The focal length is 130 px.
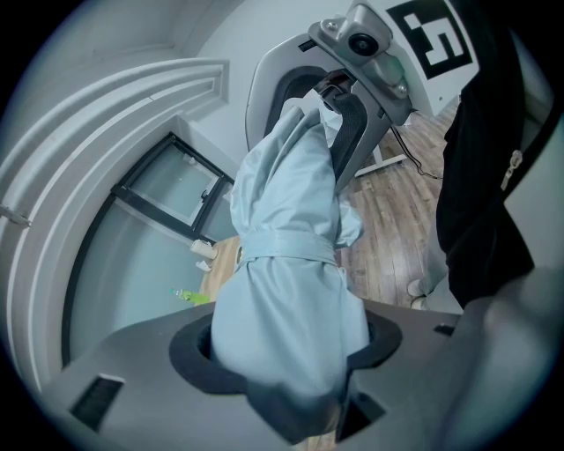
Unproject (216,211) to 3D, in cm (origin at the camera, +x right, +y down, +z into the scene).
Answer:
(-81.9, -19.3, 144.8)

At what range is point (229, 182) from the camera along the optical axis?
1652 mm

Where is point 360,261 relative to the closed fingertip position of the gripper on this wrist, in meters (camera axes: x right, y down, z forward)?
(0.566, 0.201, 0.832)

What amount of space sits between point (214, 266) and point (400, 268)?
128.1 cm

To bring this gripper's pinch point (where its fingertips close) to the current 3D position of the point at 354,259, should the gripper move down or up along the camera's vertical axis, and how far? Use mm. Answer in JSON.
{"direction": "down", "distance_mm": 194}

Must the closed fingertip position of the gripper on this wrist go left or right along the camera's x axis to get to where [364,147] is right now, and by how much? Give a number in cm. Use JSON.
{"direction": "right", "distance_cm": 5.7}

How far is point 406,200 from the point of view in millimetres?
886

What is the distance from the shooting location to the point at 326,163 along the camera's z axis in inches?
4.17

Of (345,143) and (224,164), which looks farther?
(224,164)

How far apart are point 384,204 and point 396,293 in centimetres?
73.1

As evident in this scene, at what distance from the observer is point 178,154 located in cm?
117.3

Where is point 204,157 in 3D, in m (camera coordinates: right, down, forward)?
(-0.982, -0.857, 1.350)

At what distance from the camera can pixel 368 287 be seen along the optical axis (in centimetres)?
81.4

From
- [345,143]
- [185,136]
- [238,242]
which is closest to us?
[345,143]

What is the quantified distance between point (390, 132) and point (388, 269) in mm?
1762

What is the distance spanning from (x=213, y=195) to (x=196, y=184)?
24.0 cm

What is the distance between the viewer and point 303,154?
0.326 ft

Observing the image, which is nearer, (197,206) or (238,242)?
(238,242)

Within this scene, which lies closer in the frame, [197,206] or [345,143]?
[345,143]

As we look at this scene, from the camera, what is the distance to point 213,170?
1.46 metres

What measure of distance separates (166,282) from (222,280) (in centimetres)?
75.4

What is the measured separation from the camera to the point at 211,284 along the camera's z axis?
2.482 feet

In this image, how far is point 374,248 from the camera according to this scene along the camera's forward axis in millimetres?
915

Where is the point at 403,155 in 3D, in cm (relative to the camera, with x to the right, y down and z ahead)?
(117.6, -73.8, 99.3)

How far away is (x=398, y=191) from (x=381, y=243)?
524 millimetres

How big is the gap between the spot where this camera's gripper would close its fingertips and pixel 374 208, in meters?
1.25

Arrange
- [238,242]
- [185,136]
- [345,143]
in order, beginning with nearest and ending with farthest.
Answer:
[345,143] < [238,242] < [185,136]
